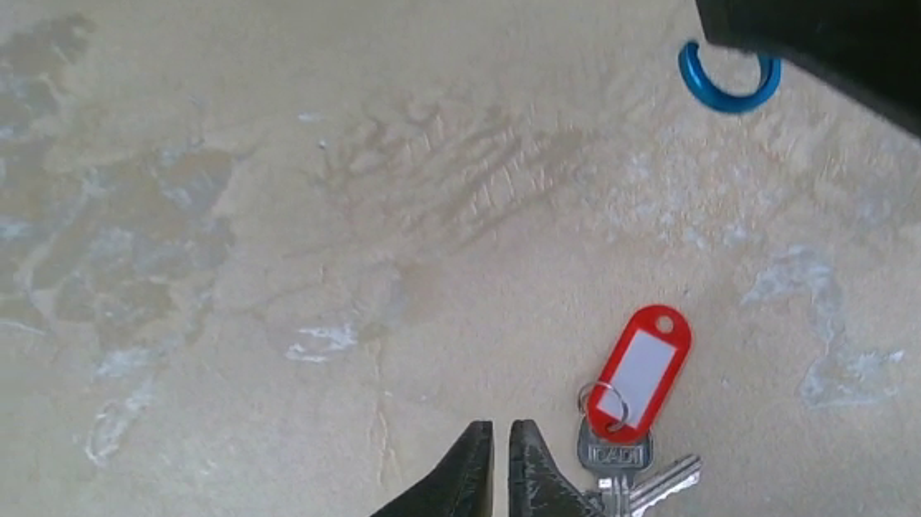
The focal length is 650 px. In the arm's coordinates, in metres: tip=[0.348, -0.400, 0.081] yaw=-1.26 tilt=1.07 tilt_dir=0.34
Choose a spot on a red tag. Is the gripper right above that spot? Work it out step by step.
Red tag: at (634, 385)
Going straight down, the gripper lands at: (521, 450)
Offset right in the image ≈ 0.037 m
Offset up in the image ≈ 0.020 m
Image right, in the arm's axes = (cos(yaw), sin(yaw)) = (cos(-1.26), sin(-1.26)) = (0.306, -0.952)
Image up, in the arm's axes = (-sin(yaw), cos(yaw)) = (0.952, 0.306)
Move = offset right · image right + offset up · image up = 0.037 · (0.306, -0.952) + 0.020 · (0.952, 0.306) = (0.030, -0.029) m
New position = tip + move = (0.348, -0.400) + (0.030, -0.029) = (0.378, -0.429) m
Distance to move = √(0.030² + (-0.029)²) = 0.042 m
Lined up (within 0.02 m)? 0.042 ≥ 0.02, so no
